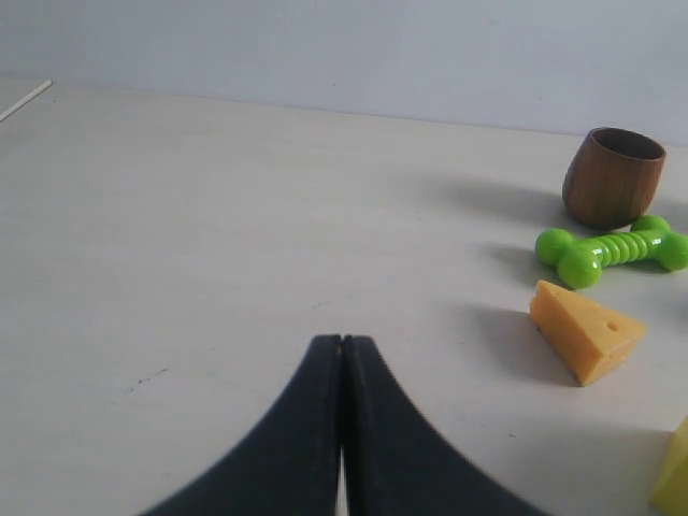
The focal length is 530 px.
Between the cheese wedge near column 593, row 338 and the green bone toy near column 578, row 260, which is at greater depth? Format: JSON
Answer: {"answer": "green bone toy"}
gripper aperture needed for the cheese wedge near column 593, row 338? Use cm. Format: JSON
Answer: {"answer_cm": 3.5}
